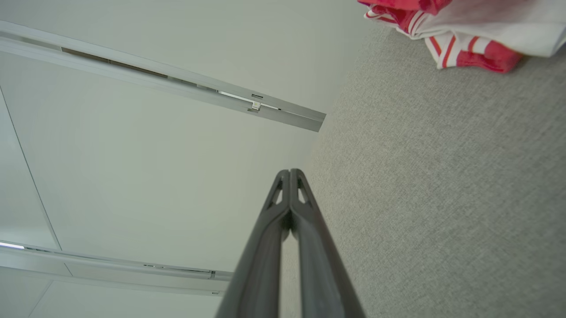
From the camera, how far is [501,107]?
0.420ft

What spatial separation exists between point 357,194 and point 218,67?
22.06 inches

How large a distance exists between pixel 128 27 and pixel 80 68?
204 mm

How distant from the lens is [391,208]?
0.630ft

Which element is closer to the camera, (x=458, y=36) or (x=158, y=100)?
(x=458, y=36)

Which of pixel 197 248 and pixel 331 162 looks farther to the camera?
pixel 197 248

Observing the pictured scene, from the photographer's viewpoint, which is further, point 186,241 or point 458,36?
point 186,241

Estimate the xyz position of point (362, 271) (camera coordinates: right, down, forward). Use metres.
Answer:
(0.077, 0.110, 0.208)

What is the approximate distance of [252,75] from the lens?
2.126ft

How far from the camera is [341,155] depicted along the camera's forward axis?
30.0cm

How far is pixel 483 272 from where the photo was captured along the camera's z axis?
0.119 meters

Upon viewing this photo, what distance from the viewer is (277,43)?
0.603 meters

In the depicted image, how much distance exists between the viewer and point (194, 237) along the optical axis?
3.456 feet

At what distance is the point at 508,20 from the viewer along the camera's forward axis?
0.380ft

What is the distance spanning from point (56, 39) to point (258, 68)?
1.822 ft

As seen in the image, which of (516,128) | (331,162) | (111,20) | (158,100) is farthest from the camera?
(158,100)

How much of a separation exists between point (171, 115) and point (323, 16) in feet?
1.789

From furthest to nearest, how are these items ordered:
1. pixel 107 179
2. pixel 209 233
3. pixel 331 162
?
pixel 209 233, pixel 107 179, pixel 331 162

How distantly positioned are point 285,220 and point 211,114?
69.7 cm

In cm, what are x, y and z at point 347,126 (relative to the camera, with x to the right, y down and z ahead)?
(9.0, -4.3, 30.1)

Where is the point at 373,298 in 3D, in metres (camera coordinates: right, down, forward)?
(0.080, 0.124, 0.188)

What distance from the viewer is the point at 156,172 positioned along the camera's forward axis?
2.721ft

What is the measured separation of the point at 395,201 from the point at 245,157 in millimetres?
671
